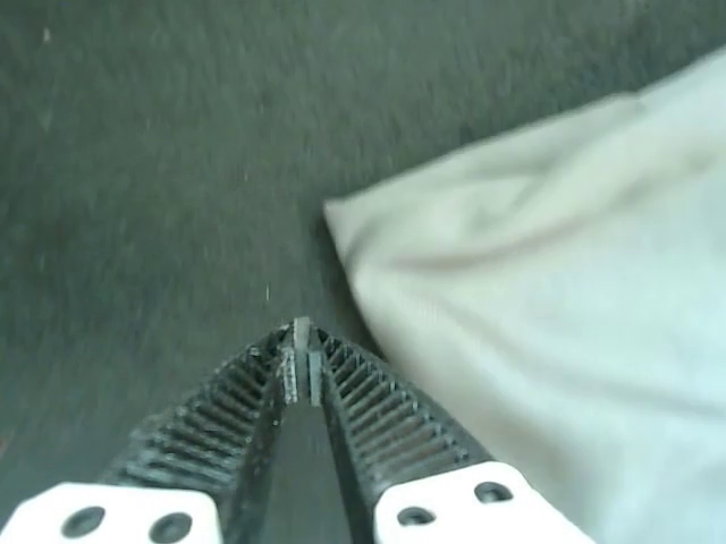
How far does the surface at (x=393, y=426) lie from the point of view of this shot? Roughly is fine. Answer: 9 cm
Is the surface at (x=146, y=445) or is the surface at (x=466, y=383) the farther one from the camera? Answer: The surface at (x=466, y=383)
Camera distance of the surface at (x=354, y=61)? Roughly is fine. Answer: 15 cm
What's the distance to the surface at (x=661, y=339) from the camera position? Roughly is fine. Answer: 17 cm
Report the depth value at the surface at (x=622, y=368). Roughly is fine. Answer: 17 cm
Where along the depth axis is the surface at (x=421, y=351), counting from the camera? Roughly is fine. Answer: 16 cm
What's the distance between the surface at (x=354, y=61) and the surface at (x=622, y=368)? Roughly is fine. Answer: 13 cm
